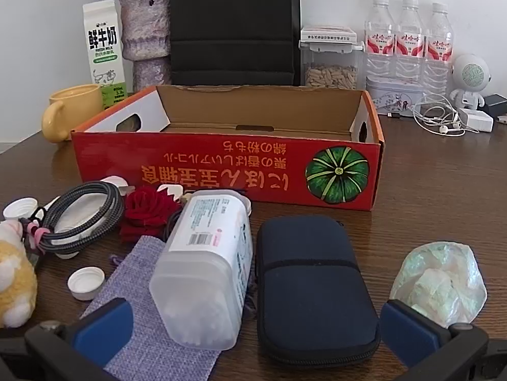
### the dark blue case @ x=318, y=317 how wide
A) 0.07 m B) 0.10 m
A

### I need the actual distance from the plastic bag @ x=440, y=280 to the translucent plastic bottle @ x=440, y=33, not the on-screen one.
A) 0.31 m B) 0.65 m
B

